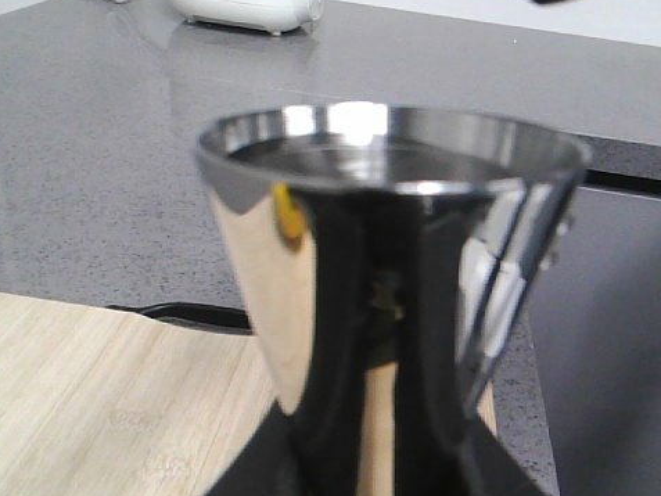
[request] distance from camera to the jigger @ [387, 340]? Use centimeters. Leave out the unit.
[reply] 7
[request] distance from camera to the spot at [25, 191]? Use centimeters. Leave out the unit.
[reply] 49
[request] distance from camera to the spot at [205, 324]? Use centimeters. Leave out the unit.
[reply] 37
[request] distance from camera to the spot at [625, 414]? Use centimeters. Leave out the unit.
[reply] 90
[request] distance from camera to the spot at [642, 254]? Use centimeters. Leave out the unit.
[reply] 79
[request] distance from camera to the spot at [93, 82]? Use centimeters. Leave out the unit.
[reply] 71
